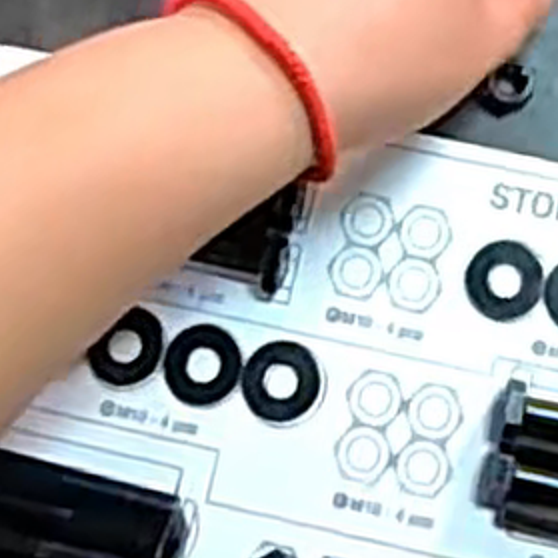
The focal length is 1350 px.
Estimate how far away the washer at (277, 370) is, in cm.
41.6
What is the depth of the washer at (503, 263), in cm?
42.1
